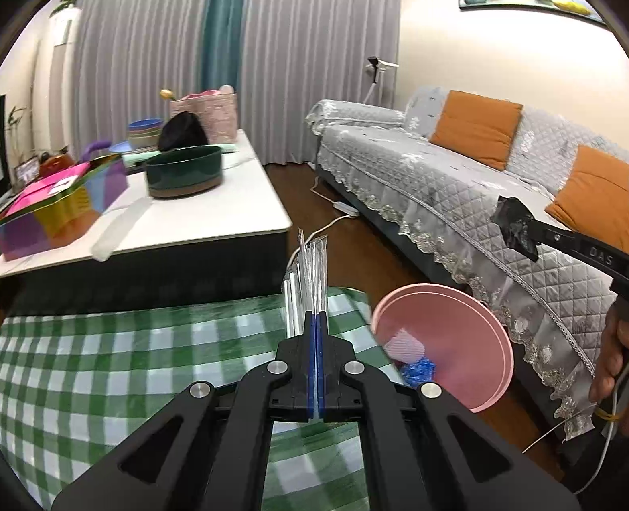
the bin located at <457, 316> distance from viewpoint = 40.8 cm
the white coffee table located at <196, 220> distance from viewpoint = 27.6 cm
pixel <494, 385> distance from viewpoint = 26.6 cm
